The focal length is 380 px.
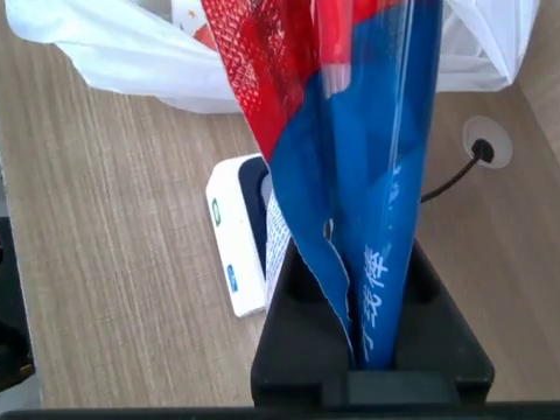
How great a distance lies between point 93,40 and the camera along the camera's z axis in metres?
0.224

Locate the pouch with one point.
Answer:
(343, 139)

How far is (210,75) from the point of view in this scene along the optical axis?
25.1cm

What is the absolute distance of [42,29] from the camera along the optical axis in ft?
0.714

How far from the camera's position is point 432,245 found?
0.287 meters

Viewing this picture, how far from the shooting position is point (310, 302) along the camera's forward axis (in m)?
0.089

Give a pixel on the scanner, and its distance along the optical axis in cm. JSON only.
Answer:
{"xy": [242, 252], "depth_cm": 25.0}

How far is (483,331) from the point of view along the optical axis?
27.7 cm

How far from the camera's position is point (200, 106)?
301 mm
